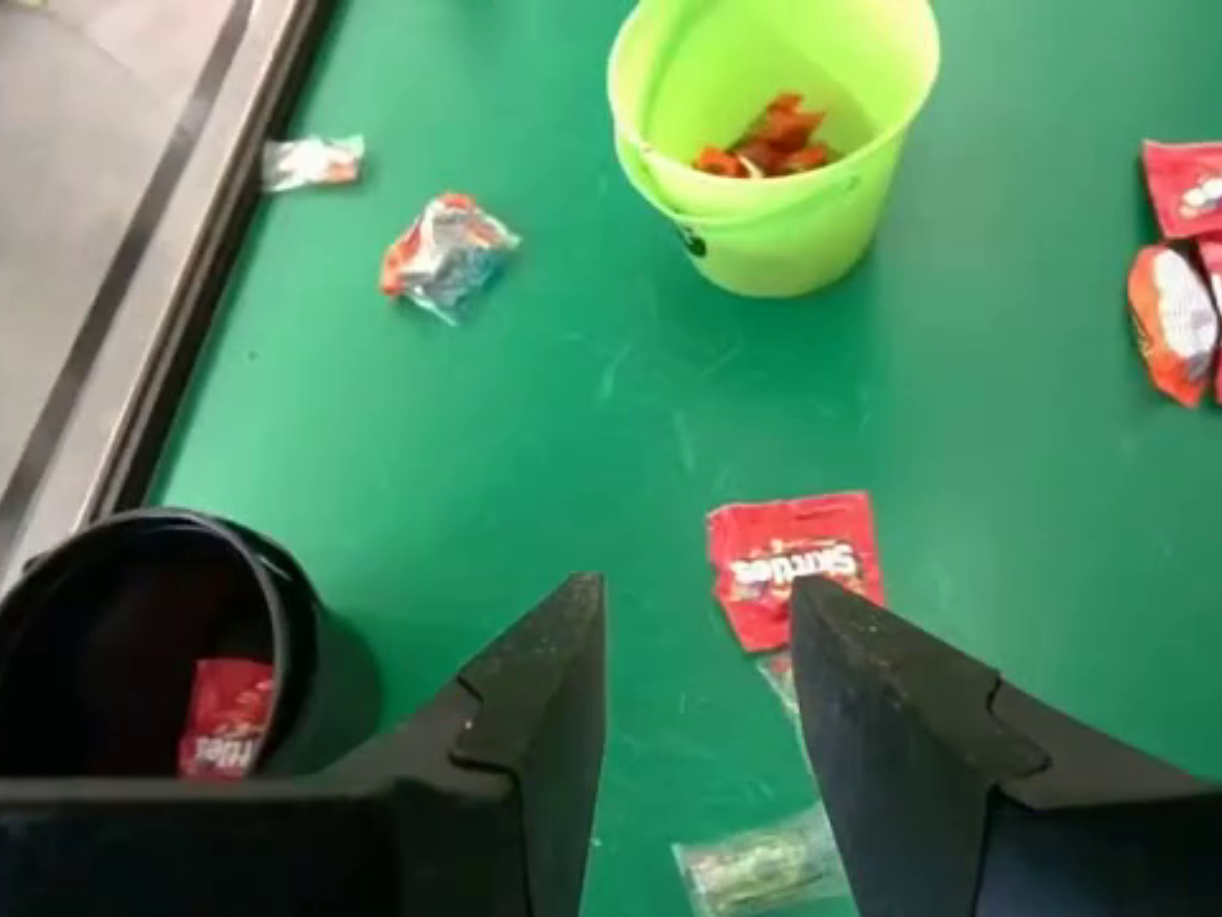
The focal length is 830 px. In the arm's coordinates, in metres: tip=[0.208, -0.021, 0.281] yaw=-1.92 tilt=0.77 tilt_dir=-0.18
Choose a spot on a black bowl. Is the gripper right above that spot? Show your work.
Black bowl: at (87, 648)
Where the gripper would land: (755, 762)
Gap right in the image: about -0.302 m
Gap up in the image: about 0.050 m
Image right, in the arm's axes = (cos(yaw), sin(yaw)) = (cos(-1.92), sin(-1.92)) = (-0.342, -0.940)
Image up, in the arm's axes = (-sin(yaw), cos(yaw)) = (0.940, -0.342)
Move = gap right * image right + gap up * image up = -0.302 * (-0.342, -0.940) + 0.050 * (0.940, -0.342) = (0.150, 0.267) m
New position = tip + move = (0.208, -0.021) + (0.150, 0.267) = (0.358, 0.246) m
Length of the move = sqrt(0.150^2 + 0.267^2) = 0.306 m
Lined up (within 0.02 m)? 0.306 >= 0.02, so no
